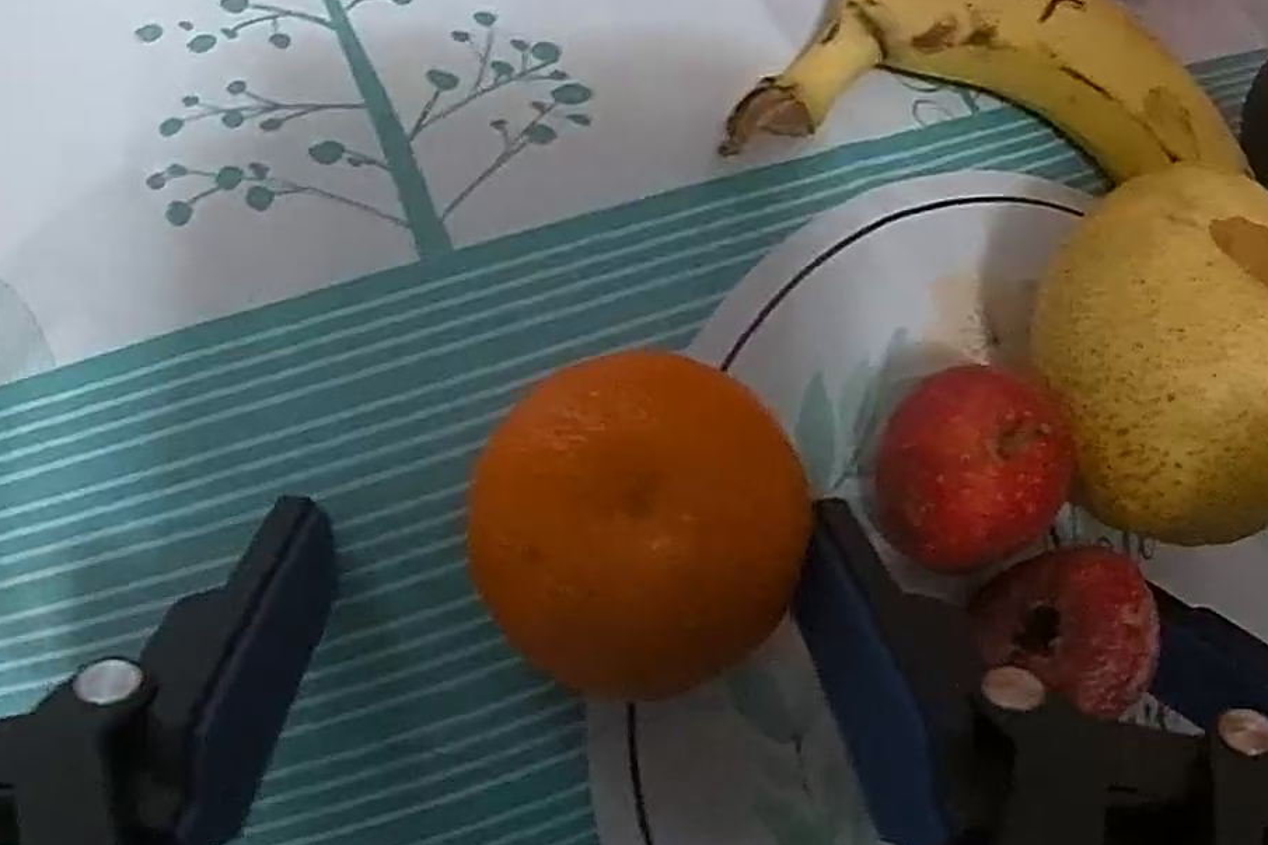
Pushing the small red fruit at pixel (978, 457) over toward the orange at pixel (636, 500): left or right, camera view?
left
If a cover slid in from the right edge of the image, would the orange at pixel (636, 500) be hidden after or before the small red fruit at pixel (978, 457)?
after
